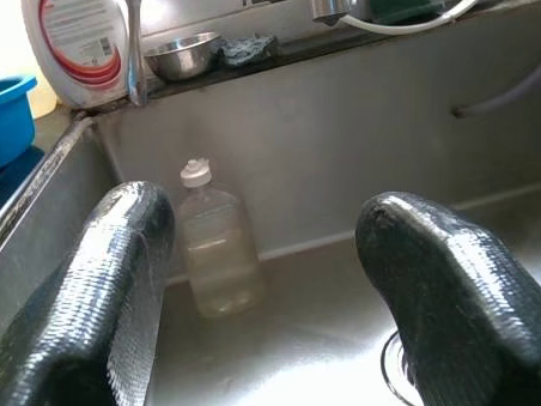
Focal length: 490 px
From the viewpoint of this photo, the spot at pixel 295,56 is 19.4 inches away.
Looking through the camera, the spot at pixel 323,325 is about 19.4 inches away.
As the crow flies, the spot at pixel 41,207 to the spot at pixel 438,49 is 16.8 inches.
